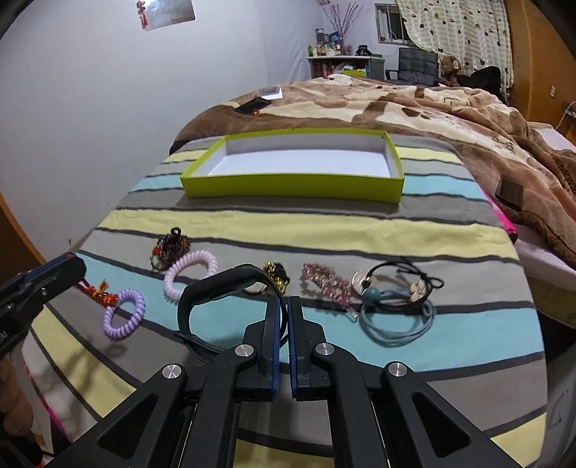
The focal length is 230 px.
| lens-to-black wristband near (215, 290) distance | 124 mm |
| the green box near (294, 186) distance to camera | 257 mm |
| closer one (the spot at pixel (139, 317), the spot at pixel (444, 363)) | the spot at pixel (444, 363) |
